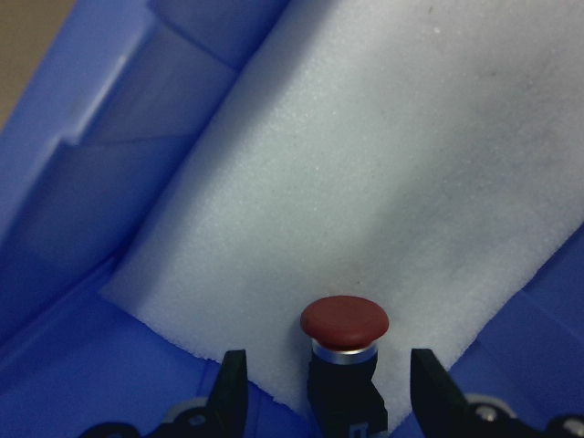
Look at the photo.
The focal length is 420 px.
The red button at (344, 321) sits 18 centimeters from the camera.
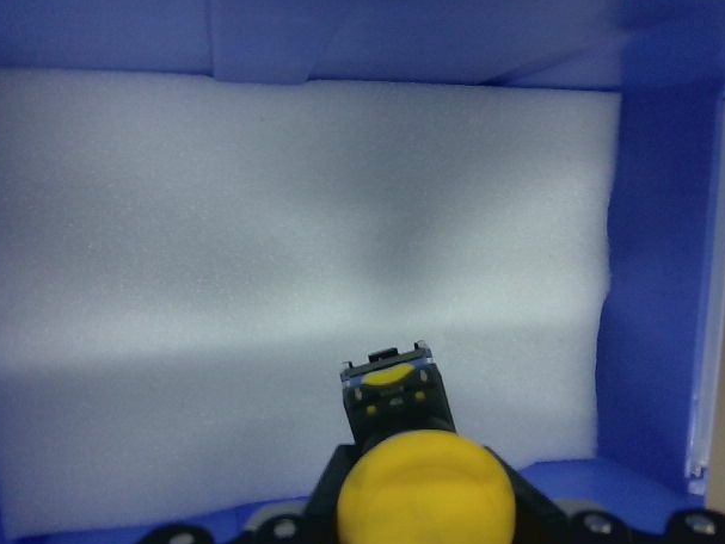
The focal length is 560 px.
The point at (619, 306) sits 25 centimeters from the camera.
